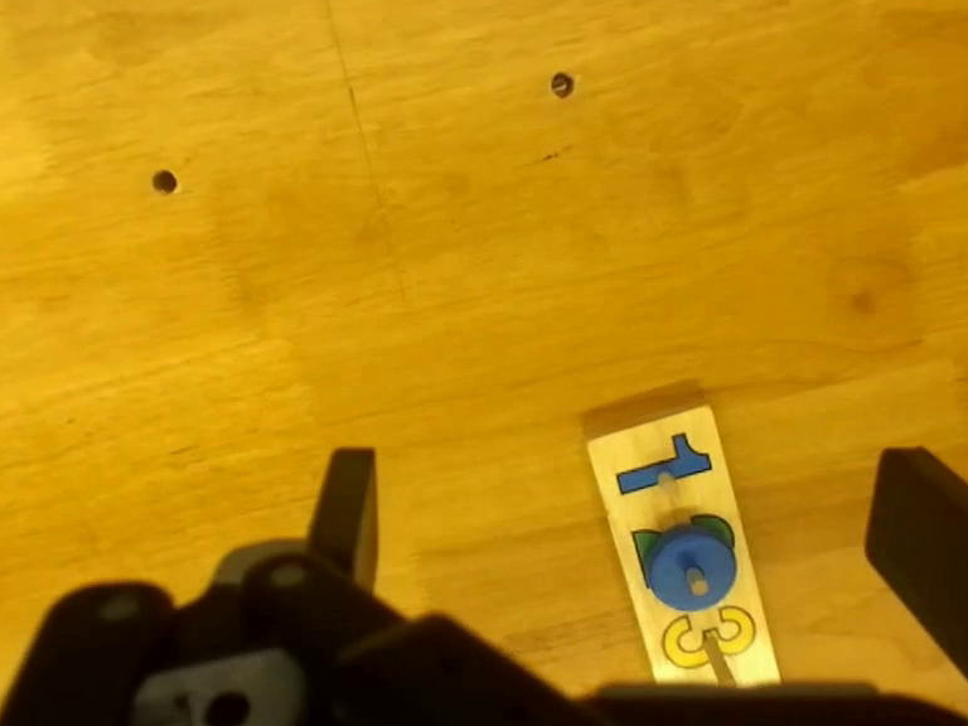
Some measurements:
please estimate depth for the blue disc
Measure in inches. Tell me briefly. Close to 15.5 inches.
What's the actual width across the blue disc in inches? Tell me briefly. My estimate is 1.5 inches.
